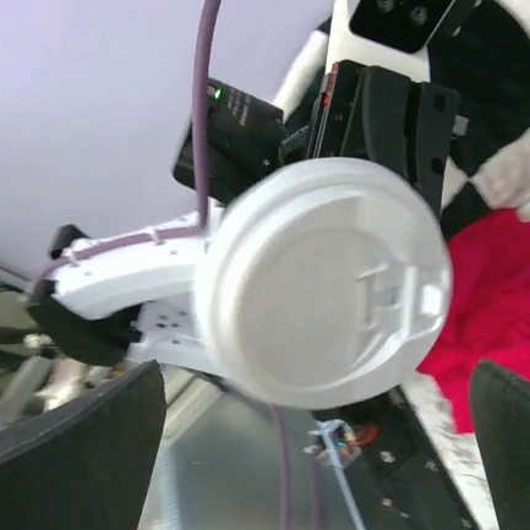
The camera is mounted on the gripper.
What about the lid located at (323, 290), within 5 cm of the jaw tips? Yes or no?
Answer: Yes.
